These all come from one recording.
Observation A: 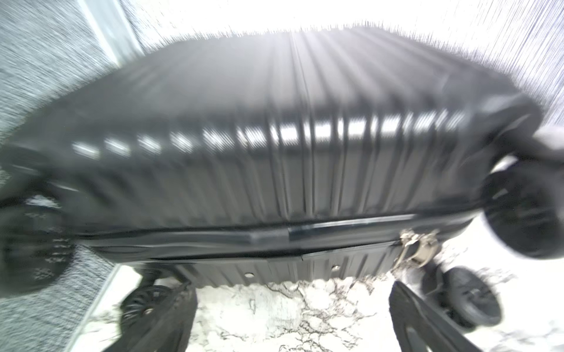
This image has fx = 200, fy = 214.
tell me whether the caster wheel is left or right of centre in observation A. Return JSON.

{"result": "left"}

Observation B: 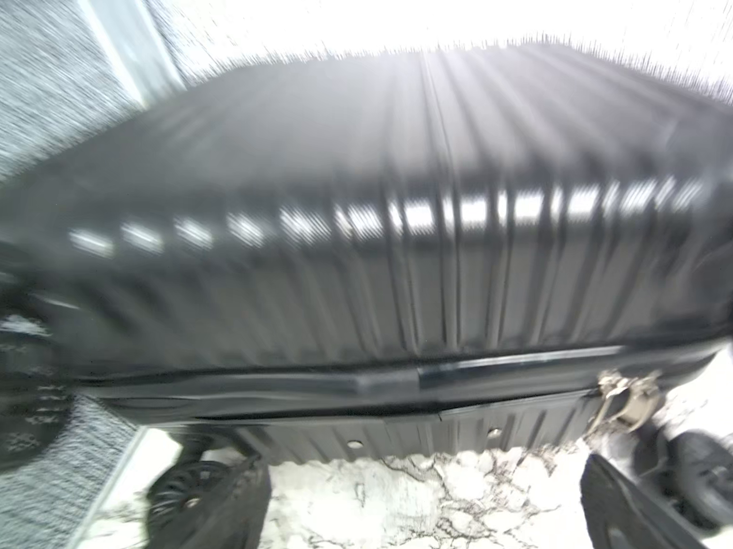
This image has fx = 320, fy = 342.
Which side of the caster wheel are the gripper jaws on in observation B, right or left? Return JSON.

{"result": "right"}

